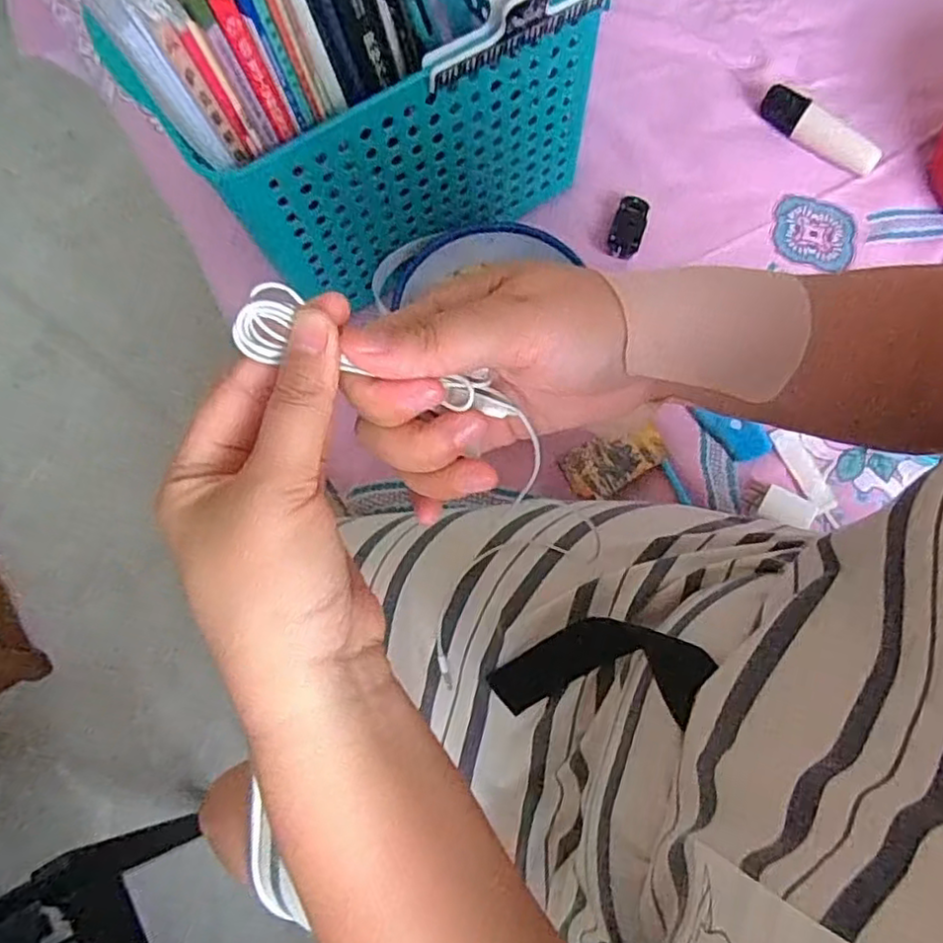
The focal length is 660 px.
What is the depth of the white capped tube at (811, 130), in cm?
69.0
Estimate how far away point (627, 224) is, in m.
0.64
